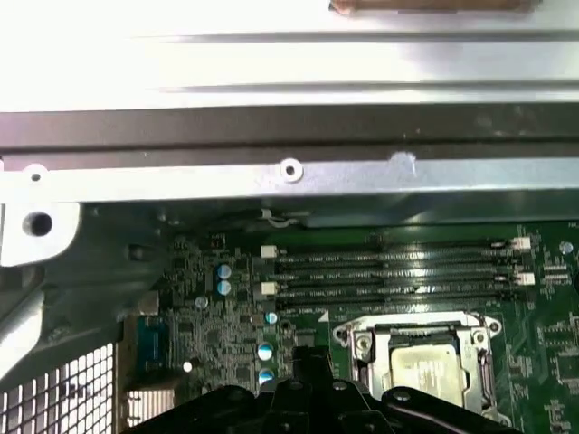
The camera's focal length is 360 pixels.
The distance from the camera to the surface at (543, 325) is 0.220m.
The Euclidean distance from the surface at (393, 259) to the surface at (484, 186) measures 0.152m.
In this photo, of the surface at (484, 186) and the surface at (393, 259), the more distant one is the surface at (393, 259).
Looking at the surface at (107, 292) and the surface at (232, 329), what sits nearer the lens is the surface at (107, 292).
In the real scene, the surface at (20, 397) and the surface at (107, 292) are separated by 0.040m, point to point.
